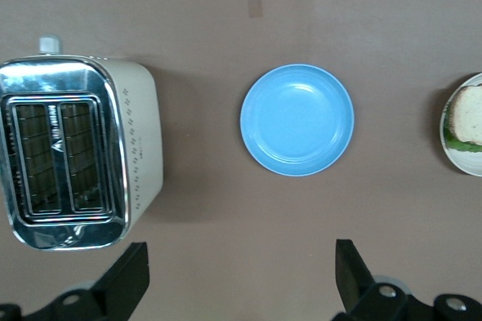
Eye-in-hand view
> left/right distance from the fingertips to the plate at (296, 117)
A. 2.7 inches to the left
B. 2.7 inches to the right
B
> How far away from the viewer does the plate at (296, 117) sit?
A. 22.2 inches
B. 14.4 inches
A
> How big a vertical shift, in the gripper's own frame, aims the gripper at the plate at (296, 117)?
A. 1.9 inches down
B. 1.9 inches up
B
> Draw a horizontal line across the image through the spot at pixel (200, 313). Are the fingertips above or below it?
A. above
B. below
A
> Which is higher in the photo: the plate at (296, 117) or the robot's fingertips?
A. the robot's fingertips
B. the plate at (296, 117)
B
